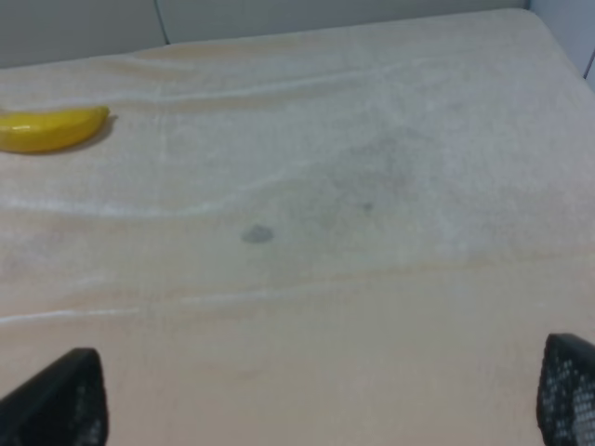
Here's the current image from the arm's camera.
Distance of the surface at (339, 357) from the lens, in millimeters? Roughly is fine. 396
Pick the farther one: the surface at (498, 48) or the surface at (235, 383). surface at (498, 48)
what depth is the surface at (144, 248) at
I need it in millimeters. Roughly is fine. 470
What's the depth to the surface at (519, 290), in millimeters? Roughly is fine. 423
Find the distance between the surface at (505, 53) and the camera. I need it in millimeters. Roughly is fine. 621
